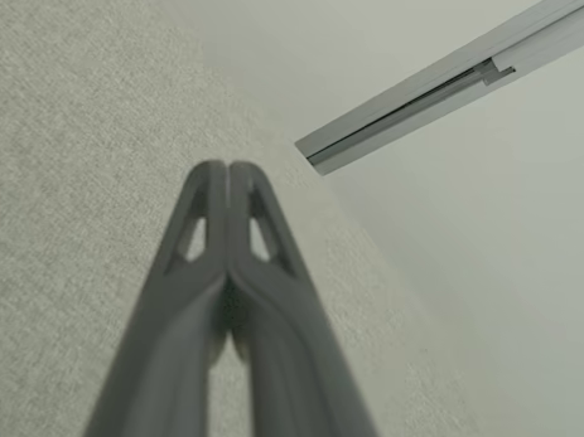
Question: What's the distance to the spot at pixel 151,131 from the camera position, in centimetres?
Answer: 28.4cm

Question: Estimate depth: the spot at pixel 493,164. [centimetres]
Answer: 77.3cm

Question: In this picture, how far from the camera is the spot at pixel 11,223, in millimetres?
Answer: 194mm

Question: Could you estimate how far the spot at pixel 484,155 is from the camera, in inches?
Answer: 30.2in

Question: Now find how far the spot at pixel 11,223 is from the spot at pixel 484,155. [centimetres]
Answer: 66.4cm

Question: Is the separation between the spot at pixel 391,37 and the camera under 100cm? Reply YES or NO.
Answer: YES

